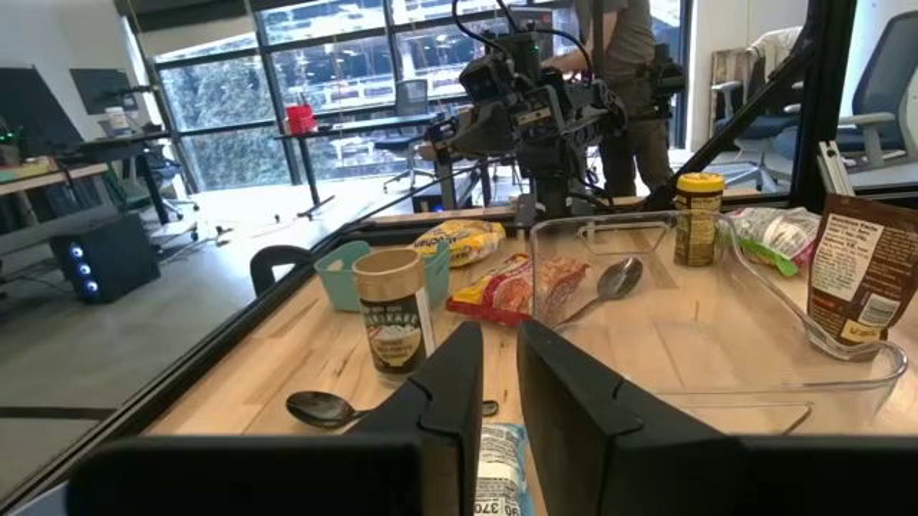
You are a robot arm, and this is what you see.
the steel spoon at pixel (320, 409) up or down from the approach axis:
down
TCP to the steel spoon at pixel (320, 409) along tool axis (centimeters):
21.0
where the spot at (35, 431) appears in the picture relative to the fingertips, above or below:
below
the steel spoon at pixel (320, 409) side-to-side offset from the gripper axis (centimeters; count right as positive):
-12.3
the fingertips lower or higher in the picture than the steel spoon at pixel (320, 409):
higher
